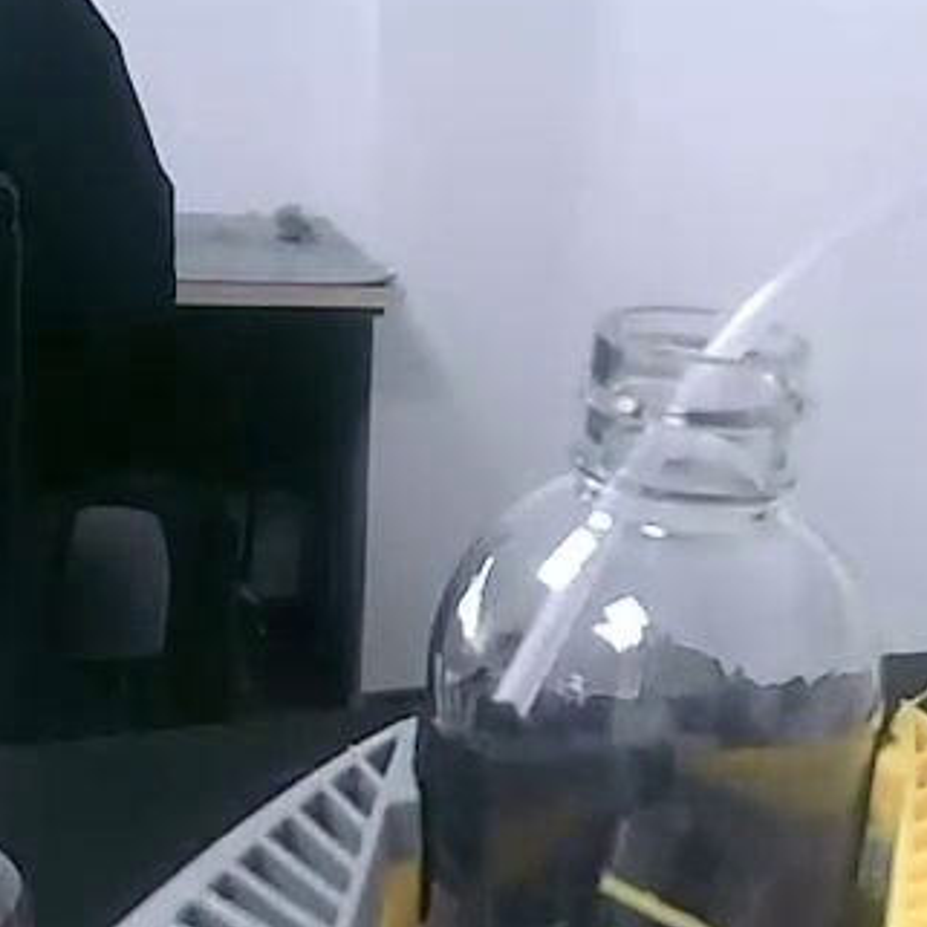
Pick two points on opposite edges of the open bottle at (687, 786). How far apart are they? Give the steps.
Physical size ≈ 4.1 cm
Opposite edges: (416, 774), (863, 794)
Size in pixels = √((863 - 416)² + (794 - 774)²) = 447 px
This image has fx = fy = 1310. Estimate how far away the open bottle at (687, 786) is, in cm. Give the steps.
Distance = focal length × physical size / size in pixels = 1310 × 4.1 / 447 = 12.0 cm
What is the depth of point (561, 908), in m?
0.12
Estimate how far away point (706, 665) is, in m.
0.11
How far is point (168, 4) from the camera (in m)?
1.75
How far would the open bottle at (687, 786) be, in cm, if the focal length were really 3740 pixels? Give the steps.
Distance = focal length × physical size / size in pixels = 3740 × 4.1 / 447 = 34.3 cm
